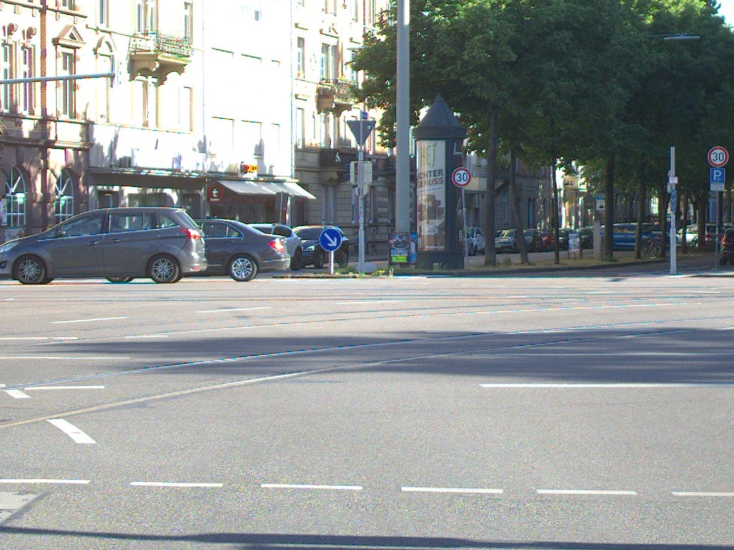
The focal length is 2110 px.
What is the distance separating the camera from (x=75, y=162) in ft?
243

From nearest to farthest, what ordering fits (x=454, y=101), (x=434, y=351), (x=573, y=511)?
(x=573, y=511), (x=434, y=351), (x=454, y=101)

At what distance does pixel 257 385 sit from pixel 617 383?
9.87 ft

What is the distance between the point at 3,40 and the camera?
228ft

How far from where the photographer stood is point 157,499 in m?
10.5

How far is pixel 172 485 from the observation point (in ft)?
35.6

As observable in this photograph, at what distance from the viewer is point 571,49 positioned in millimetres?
71067

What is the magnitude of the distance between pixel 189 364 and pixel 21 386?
2505mm

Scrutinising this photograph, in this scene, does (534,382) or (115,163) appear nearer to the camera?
(534,382)

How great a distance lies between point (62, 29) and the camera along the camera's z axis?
2899 inches

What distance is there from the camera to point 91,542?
913 centimetres

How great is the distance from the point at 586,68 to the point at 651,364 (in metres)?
50.1

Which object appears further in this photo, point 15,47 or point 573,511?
point 15,47

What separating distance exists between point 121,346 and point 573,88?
48454mm

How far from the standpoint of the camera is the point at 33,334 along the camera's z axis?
77.3 feet

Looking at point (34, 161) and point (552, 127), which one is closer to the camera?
point (34, 161)

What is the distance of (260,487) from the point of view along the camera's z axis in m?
11.1

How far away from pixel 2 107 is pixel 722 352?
51.2 meters

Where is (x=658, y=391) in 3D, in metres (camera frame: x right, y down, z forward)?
(2.31, 0.91, 16.72)

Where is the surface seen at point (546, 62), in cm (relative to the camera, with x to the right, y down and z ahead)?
(591, -696, 6914)

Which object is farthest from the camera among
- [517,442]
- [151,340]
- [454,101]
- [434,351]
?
[454,101]

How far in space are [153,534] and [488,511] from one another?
175cm

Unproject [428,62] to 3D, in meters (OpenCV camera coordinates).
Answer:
(1.98, -6.84, 68.02)
